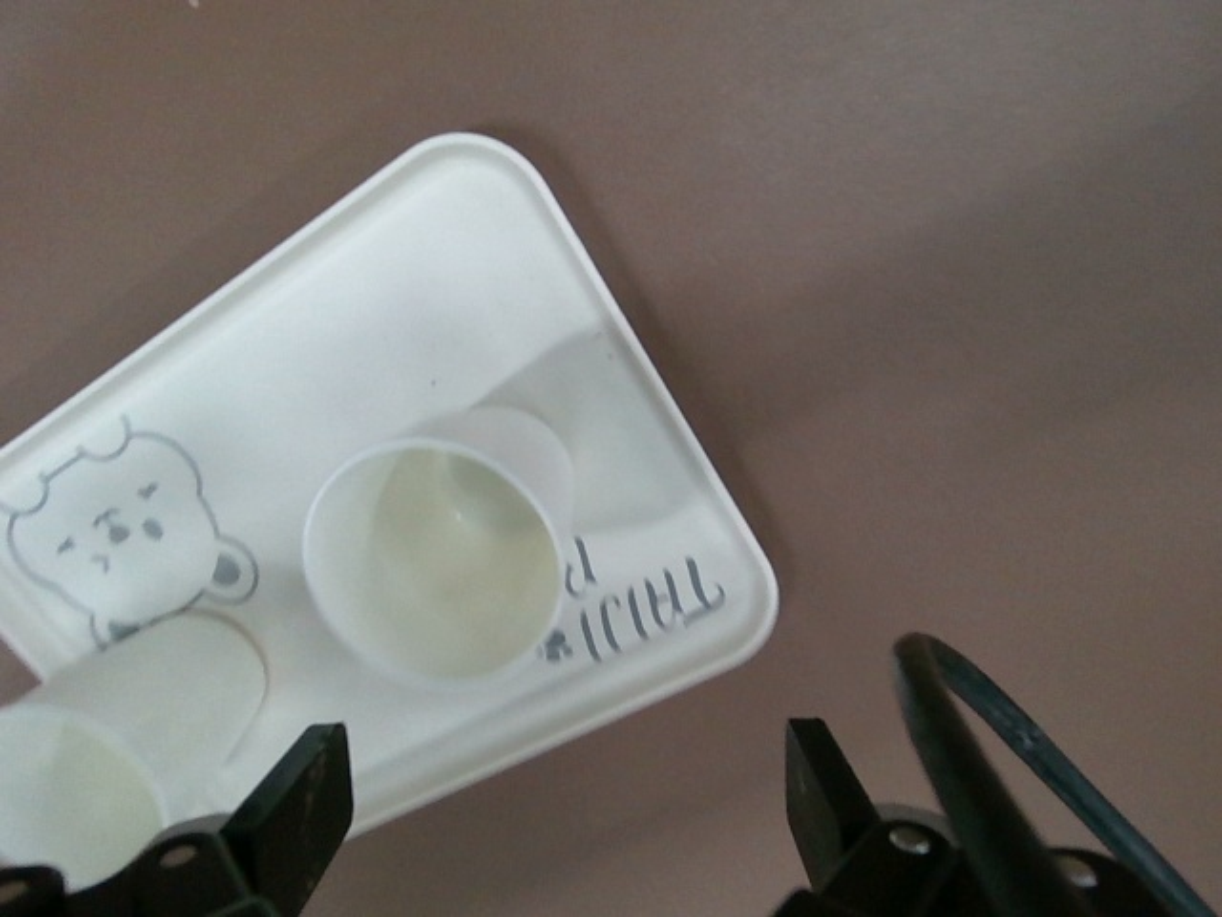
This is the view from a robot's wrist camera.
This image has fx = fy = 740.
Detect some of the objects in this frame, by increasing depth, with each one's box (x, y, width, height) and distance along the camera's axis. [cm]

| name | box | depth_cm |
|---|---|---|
| white cup | [0, 613, 265, 275] | 24.6 |
| white tray | [0, 134, 777, 697] | 30.3 |

